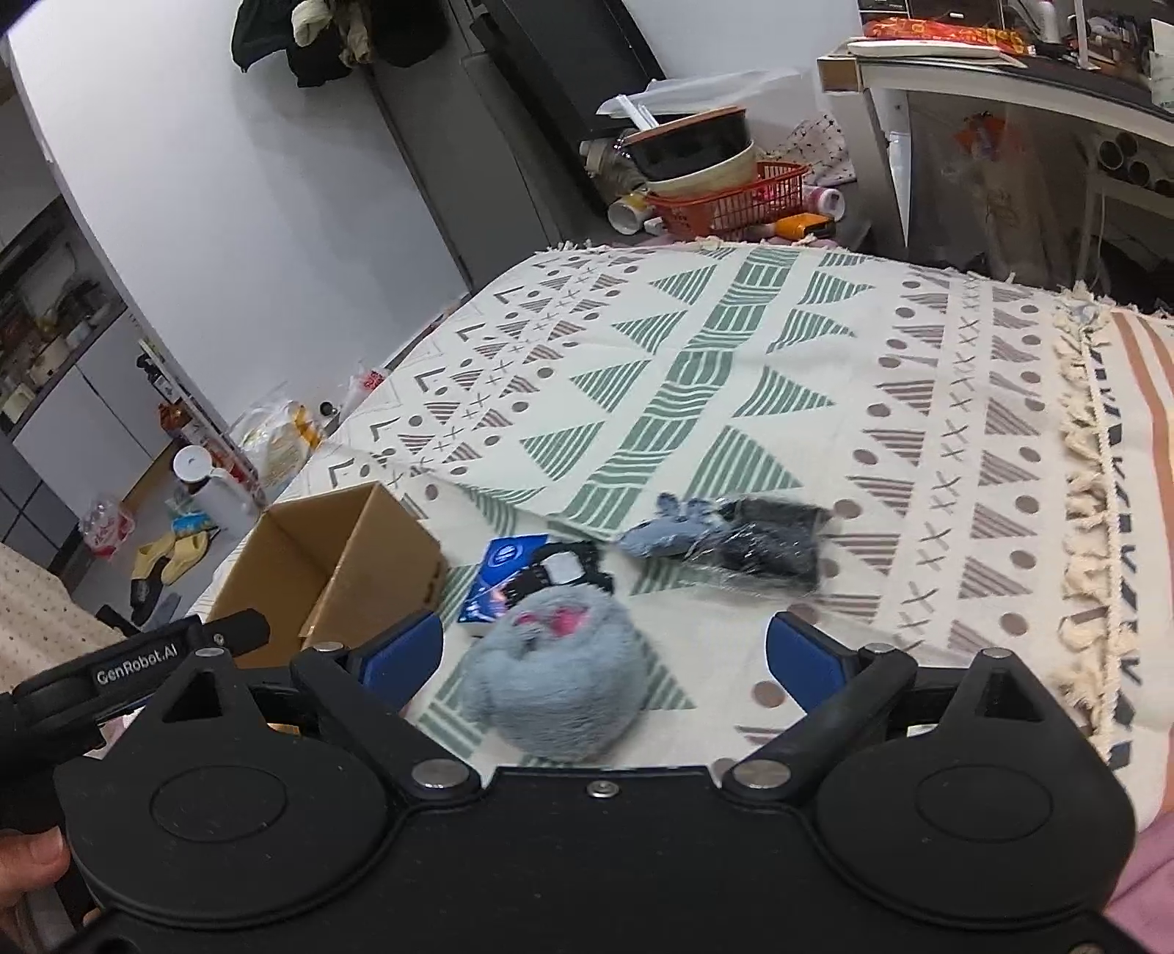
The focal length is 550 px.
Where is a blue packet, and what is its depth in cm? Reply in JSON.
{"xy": [507, 555], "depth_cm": 36.8}
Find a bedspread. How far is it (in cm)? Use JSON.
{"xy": [939, 409], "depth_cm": 34.4}
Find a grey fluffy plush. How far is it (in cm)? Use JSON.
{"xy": [560, 697], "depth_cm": 24.2}
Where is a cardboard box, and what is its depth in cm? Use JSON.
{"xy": [365, 541], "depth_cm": 33.2}
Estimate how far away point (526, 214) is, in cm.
139.1
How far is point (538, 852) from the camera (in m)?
0.045
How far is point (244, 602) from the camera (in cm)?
37.1
